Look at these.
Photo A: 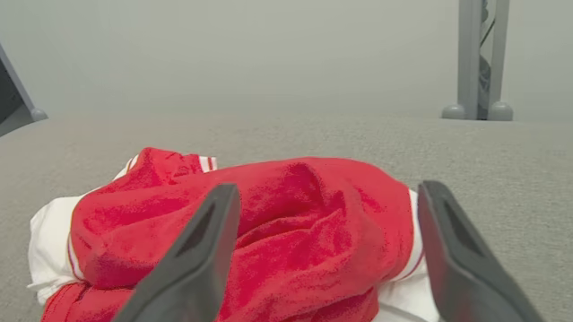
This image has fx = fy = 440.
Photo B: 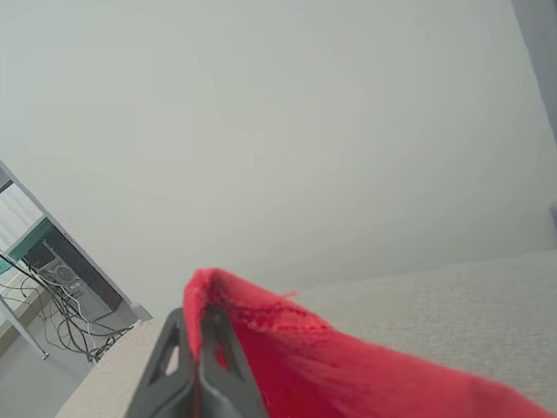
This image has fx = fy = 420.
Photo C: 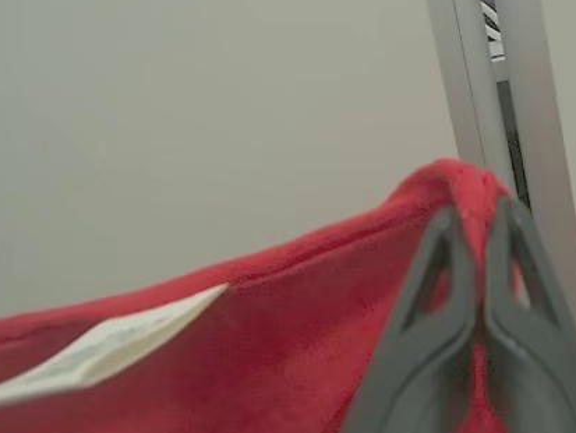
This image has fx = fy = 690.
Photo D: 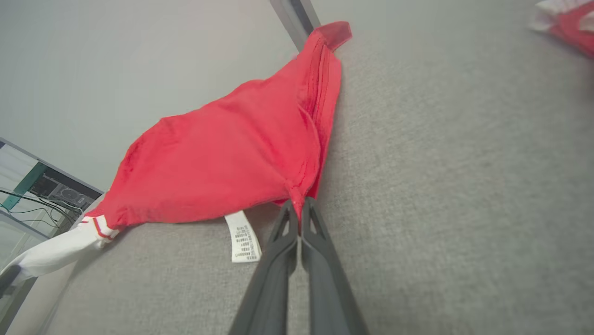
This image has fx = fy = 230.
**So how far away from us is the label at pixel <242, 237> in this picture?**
~13.7 centimetres

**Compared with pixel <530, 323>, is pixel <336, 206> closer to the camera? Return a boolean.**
False

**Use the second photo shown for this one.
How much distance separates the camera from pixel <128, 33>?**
~67.4 centimetres

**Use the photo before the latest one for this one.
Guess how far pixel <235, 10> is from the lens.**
~54.7 centimetres

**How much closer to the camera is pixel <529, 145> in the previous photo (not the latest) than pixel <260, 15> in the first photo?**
30.2 centimetres

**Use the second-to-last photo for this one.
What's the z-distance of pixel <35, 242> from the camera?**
~70.3 centimetres

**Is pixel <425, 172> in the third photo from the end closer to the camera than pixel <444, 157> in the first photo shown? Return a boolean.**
False

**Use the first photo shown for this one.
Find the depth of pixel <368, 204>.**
~27.4 centimetres

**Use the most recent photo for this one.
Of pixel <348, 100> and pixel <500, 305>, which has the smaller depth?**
Pixel <500, 305>

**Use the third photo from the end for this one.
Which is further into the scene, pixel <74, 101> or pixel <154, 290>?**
Pixel <154, 290>

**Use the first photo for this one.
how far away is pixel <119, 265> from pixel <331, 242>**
~13.9 centimetres

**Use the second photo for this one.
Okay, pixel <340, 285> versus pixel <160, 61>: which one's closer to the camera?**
Pixel <340, 285>

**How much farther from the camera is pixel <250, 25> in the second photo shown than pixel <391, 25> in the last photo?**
40.3 centimetres

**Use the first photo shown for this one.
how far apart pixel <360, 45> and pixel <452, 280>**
~70.1 centimetres

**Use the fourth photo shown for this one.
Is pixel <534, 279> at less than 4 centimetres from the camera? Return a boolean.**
False

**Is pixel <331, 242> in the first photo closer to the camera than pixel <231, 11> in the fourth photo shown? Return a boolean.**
True

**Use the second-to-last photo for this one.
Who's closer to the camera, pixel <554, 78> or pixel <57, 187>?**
Pixel <554, 78>

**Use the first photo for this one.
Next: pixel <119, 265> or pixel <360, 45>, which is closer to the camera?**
Pixel <119, 265>

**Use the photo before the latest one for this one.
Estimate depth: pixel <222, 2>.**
~54.9 centimetres

